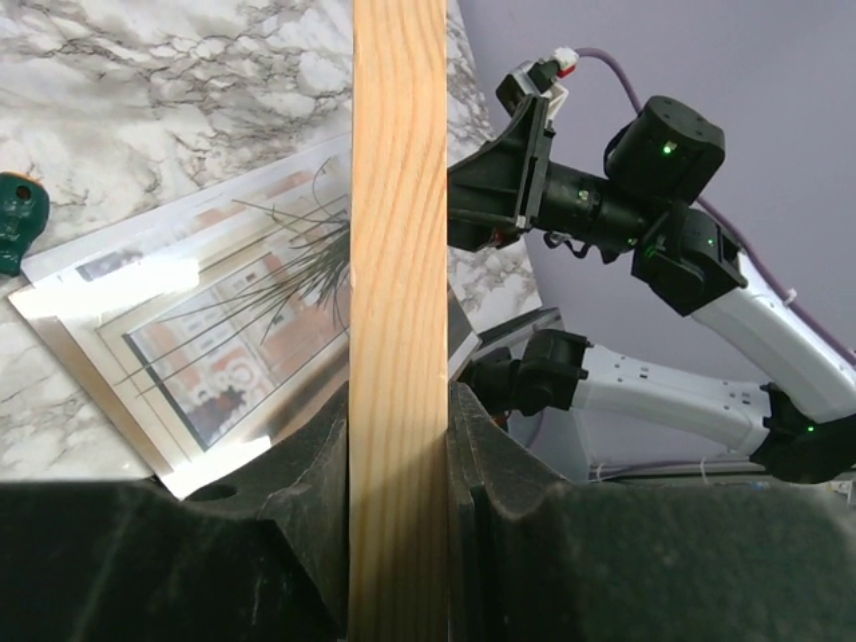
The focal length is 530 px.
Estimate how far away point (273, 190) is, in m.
0.479
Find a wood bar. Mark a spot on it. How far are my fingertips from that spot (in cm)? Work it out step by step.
Where the fingertips would meet: pixel (409, 393), depth ≈ 14.9 cm
Wood bar: pixel (399, 308), depth ≈ 10.7 cm
Ahead = object depth − fingertip depth = 10.7 − 14.9 = -4.2 cm
Right of the fingertips ≈ 0.0 cm
Down from the fingertips ≈ -2.3 cm
Total distance = √(ahead² + right² + down²) = √((-4.2)² + 0.0² + (-2.3)²) = 4.8 cm
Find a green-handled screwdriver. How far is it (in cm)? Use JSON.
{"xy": [24, 203], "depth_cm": 29.8}
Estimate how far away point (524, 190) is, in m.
0.386
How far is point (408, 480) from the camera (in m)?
0.103
